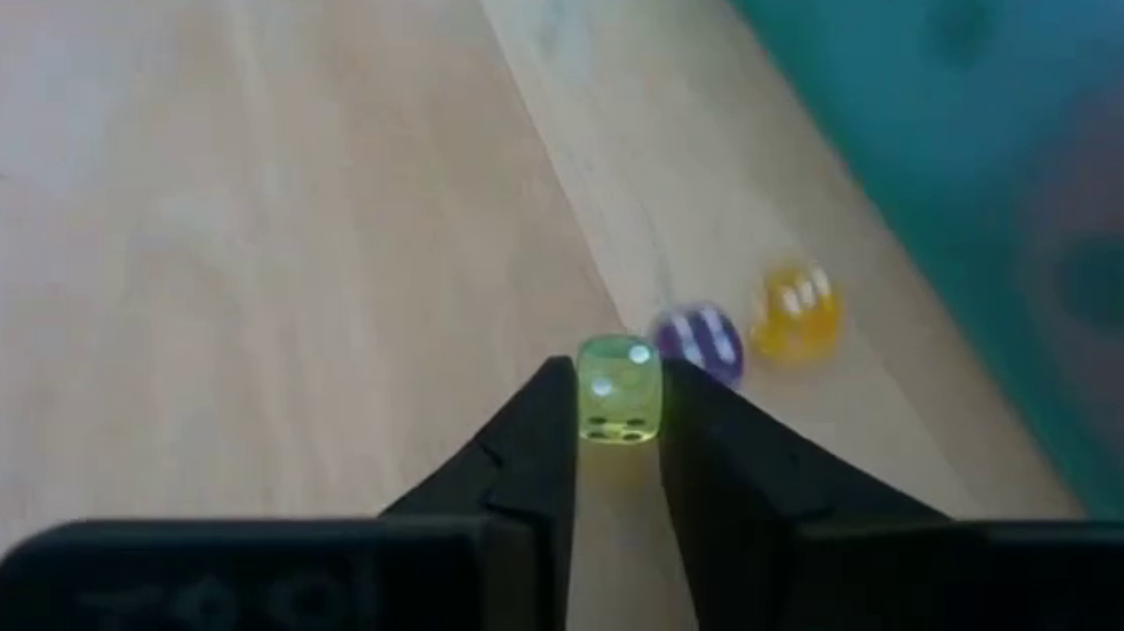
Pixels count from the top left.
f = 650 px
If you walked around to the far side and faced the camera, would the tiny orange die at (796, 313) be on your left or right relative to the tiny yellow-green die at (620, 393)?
left
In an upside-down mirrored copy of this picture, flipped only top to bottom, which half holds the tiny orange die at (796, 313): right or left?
right
